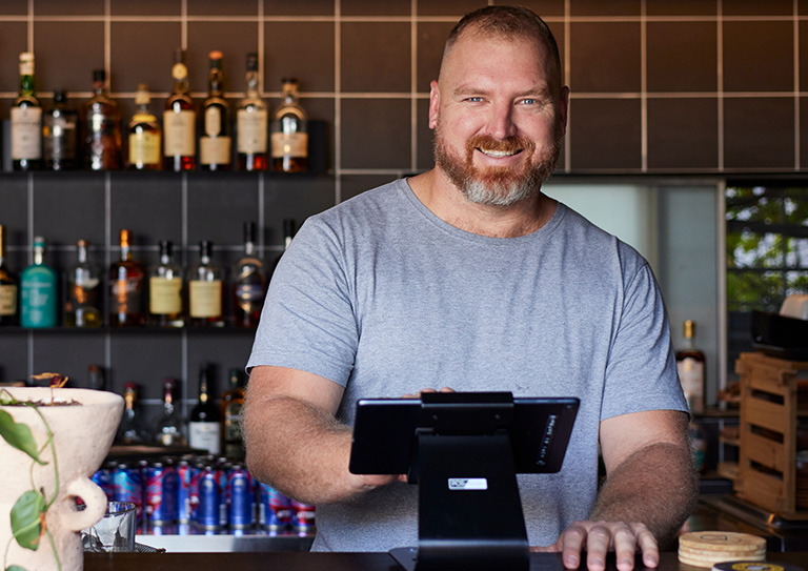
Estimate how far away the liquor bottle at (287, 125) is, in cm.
257.6
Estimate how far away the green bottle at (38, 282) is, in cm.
257.4
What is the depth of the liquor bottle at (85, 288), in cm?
261.5
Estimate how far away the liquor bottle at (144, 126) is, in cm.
255.7
